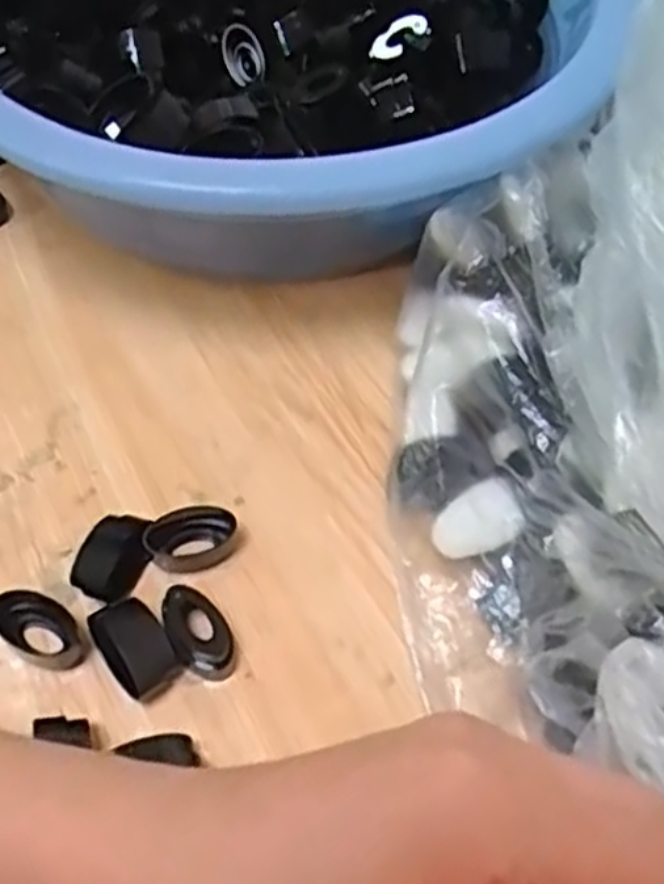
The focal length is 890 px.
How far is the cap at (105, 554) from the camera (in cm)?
33.4
